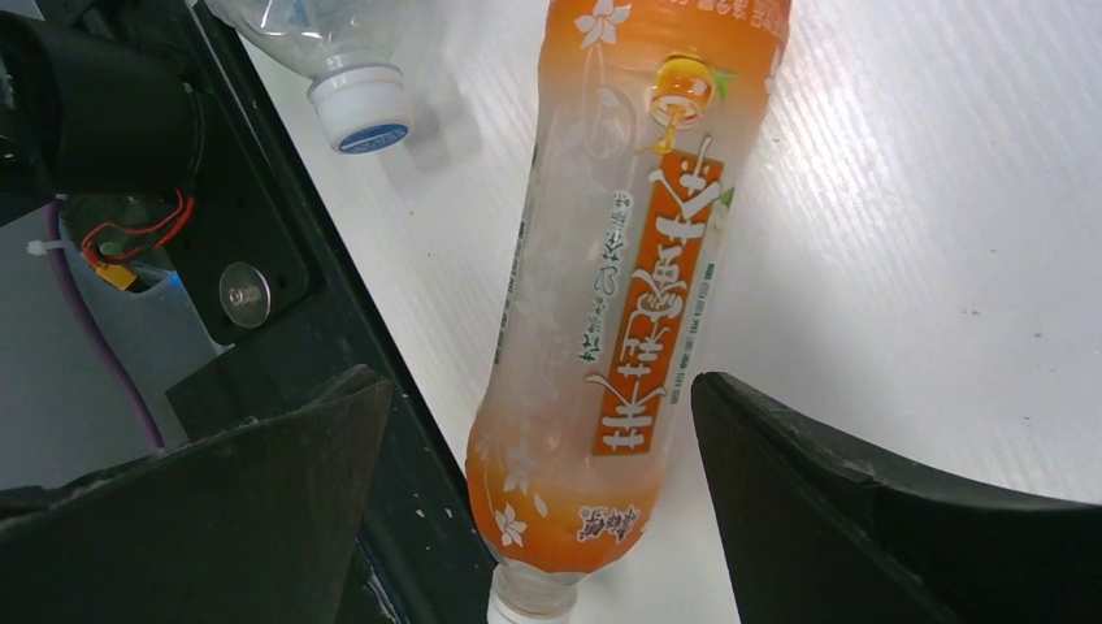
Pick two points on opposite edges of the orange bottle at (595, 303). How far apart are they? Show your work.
Physical size ≈ 5.4 cm
Opposite edges: (510, 287), (699, 323)
Size in pixels = √((699 − 510)² + (323 − 287)²) = 192 px
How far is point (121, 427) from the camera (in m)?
0.306
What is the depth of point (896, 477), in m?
0.076
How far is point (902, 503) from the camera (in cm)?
6.2
